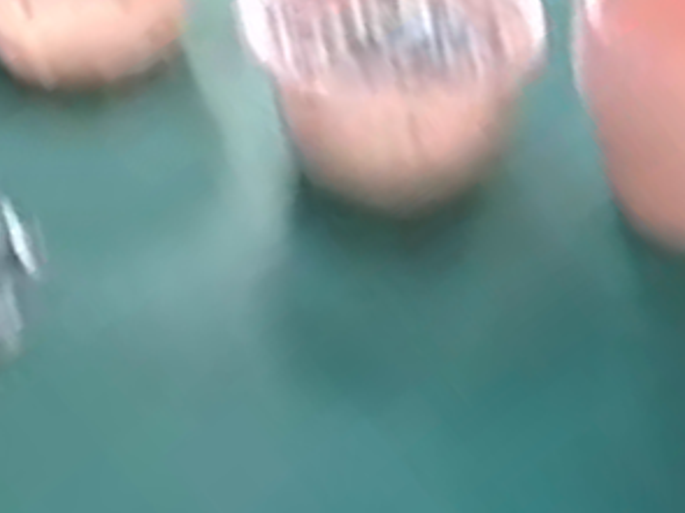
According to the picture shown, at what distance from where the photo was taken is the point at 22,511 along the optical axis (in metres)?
0.699

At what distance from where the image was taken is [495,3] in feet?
3.019

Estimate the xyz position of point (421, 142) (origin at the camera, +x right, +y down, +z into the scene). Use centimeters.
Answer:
(3.9, -5.7, 85.6)

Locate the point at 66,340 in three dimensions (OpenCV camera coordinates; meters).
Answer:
(-0.126, 0.038, 0.821)

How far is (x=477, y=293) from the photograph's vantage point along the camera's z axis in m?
0.854

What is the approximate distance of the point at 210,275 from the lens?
0.878 meters

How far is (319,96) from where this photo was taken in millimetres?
847

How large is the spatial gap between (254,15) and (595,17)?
174mm

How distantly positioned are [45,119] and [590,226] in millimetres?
334

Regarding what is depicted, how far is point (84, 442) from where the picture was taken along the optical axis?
0.746 metres

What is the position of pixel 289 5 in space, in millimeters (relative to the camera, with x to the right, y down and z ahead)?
(-27, -130, 893)

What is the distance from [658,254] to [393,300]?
0.135 m

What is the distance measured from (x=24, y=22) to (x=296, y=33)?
6.50 inches

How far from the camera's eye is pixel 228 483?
72.8cm

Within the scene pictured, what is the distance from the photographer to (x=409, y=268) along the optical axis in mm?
867

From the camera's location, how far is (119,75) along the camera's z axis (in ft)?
3.195
